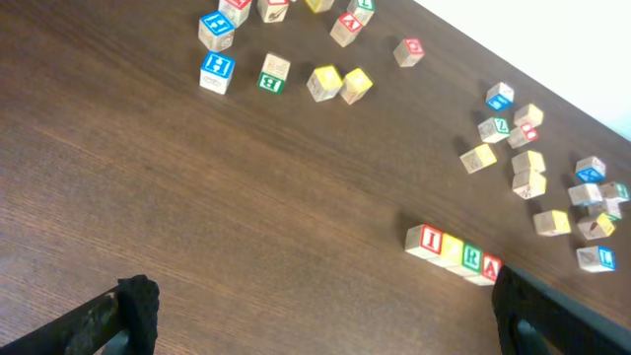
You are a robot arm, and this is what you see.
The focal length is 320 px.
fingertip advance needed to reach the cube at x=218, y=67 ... 29.4 centimetres.
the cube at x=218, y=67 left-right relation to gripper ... Left.
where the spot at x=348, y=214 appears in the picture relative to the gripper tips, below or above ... Above.
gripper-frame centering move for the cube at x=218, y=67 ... 10.6 centimetres to the left, 2.7 centimetres up.
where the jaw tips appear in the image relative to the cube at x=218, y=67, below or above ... Below.
